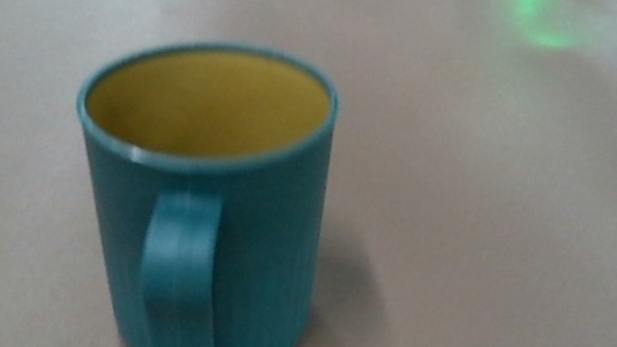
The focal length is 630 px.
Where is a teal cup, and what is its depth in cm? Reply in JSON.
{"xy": [207, 133], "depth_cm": 24.5}
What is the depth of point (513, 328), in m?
0.253
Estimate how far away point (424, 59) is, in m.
0.478
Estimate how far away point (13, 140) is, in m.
0.346
